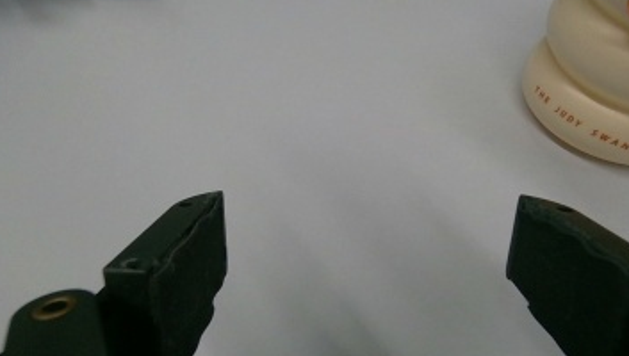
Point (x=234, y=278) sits 6.4 inches from the camera.
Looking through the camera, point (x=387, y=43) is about 10.3 inches away.
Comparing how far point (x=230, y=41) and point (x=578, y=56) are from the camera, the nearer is point (x=578, y=56).
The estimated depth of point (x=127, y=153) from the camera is 8.2 inches.
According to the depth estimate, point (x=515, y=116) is 8.4 inches from the camera.
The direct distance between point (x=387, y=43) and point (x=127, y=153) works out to 6.9 inches.
